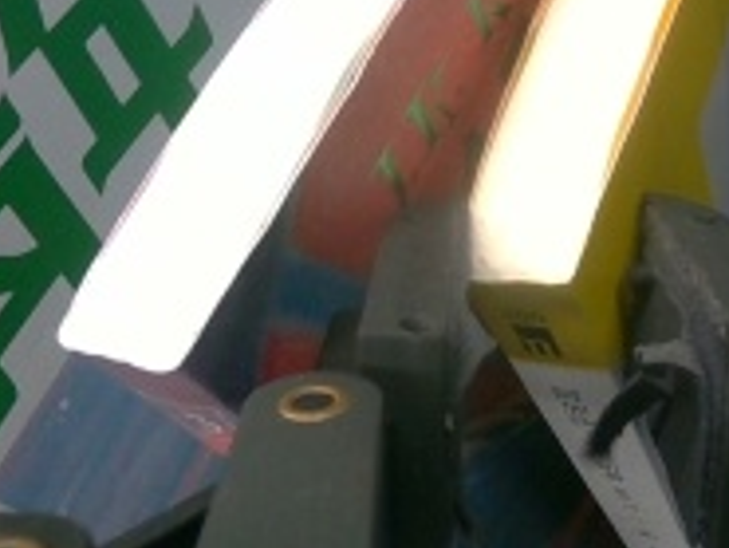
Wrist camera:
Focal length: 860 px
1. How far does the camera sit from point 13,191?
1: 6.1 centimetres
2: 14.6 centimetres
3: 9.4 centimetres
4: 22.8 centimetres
2
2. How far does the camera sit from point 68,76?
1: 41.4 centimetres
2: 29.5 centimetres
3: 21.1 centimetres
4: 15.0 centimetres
4
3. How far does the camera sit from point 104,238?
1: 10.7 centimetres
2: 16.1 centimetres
2
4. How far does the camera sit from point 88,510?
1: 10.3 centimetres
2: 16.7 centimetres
2
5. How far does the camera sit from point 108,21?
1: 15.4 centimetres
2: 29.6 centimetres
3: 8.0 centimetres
1
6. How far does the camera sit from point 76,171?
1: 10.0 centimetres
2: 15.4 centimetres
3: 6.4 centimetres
2
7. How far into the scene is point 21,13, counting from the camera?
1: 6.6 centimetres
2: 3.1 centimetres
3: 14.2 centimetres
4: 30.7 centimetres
3
